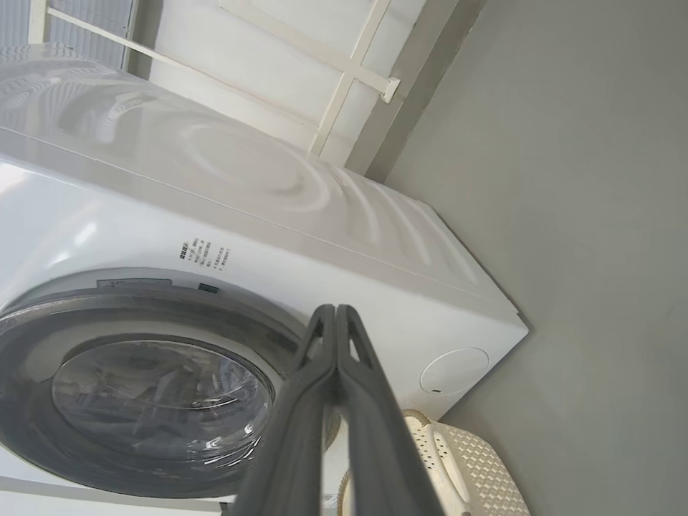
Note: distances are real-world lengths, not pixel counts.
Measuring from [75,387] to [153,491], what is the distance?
0.231 meters

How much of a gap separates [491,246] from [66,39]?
1.118 m

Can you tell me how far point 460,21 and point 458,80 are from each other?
14.6 centimetres

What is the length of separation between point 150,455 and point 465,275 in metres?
0.568

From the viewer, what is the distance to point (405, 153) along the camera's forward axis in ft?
3.393

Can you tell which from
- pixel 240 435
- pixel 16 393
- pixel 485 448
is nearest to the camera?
pixel 16 393

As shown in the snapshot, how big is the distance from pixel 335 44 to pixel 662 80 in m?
0.763

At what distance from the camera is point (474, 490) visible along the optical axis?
0.388 metres

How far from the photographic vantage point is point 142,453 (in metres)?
0.527

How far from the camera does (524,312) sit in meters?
0.524

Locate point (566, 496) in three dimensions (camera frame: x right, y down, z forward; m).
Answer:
(0.257, 0.275, 0.403)

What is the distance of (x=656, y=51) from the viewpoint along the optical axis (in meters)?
0.445

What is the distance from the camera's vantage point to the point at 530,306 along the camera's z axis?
0.517m

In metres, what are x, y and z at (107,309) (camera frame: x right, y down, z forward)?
(-0.221, 0.048, 0.312)

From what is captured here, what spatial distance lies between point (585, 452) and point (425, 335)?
0.709 ft

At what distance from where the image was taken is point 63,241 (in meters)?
0.311

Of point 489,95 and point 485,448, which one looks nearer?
point 485,448

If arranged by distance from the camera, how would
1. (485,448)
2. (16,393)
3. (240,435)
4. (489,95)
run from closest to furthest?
(16,393)
(485,448)
(240,435)
(489,95)

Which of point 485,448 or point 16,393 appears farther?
point 485,448

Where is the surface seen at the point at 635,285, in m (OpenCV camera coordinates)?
(0.330, 0.031, 0.401)

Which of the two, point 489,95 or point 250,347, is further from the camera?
point 489,95

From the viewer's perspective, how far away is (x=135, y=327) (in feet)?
1.119

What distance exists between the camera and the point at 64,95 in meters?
0.396
